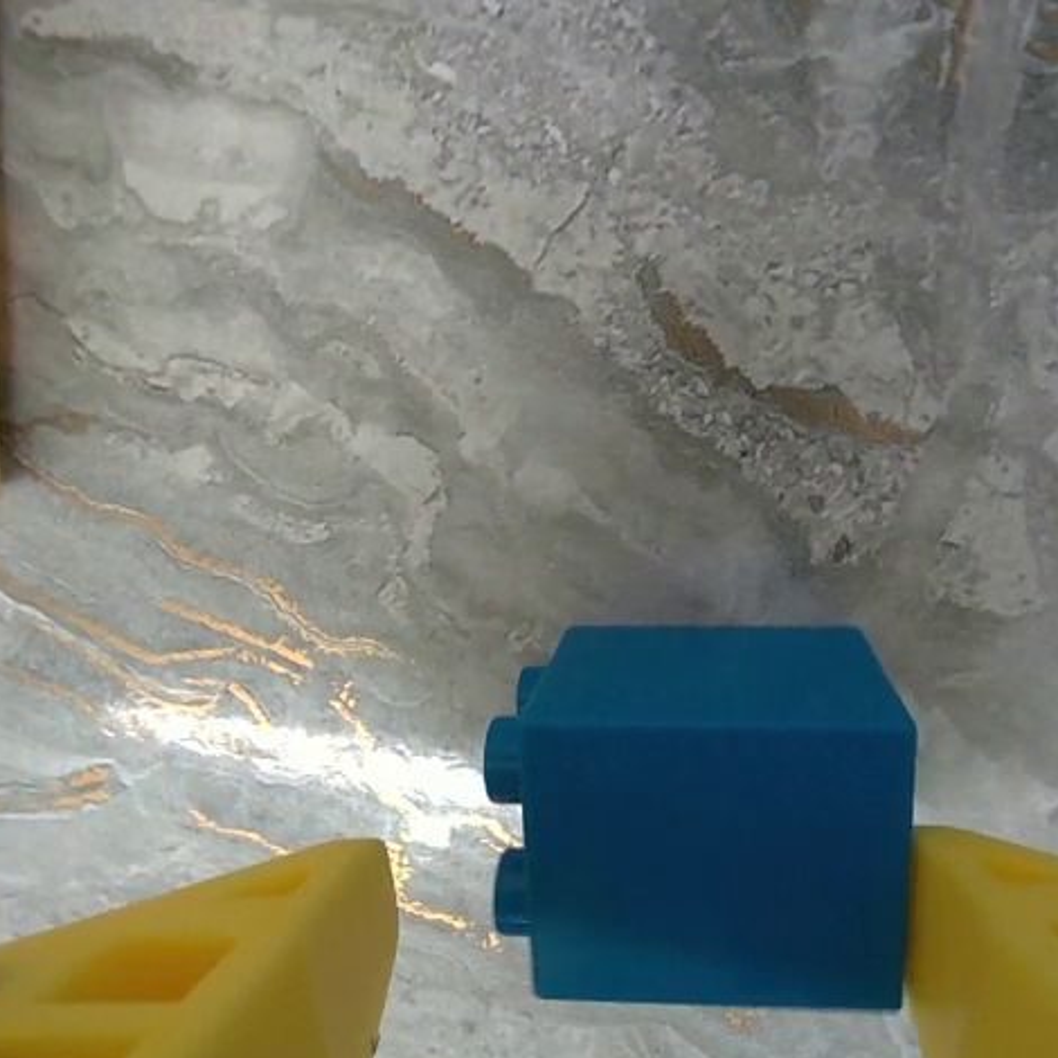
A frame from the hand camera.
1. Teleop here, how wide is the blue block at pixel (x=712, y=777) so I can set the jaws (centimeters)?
It's about 3.7 centimeters across.
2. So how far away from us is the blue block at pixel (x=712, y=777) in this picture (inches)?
It's 3.3 inches away.
